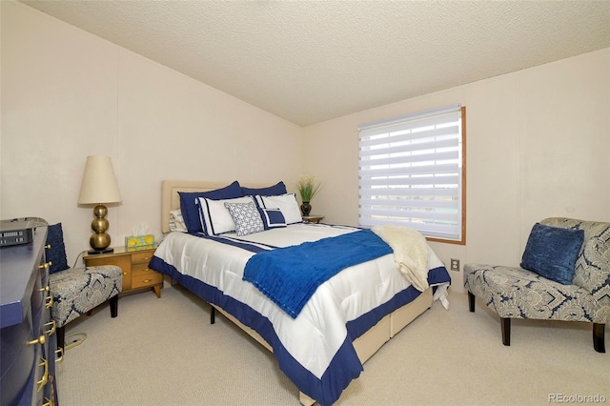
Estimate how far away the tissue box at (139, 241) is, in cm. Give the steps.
Opposite edges: (124, 242), (154, 240)
Physical span ≈ 33.4 cm
Span in the image = sqrt((154 - 124)^2 + (242 - 240)^2) = 30 px
Focal length ≈ 250 px
Distance = focal length * physical span / span in the image = 250 * 33.4 / 30 = 278.3 cm
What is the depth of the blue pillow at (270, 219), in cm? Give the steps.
Opposite edges: (257, 207), (286, 225)
Physical span ≈ 41.2 cm
Span in the image = sqrt((286 - 257)^2 + (225 - 207)^2) = 34 px
Distance = focal length * physical span / span in the image = 250 * 41.2 / 34 = 302.9 cm
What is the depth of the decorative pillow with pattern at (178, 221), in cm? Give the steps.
Opposite edges: (179, 209), (179, 231)
Physical span ≈ 26.5 cm
Span in the image = 231 - 209 = 22 px
Distance = focal length * physical span / span in the image = 250 * 26.5 / 22 = 301.1 cm
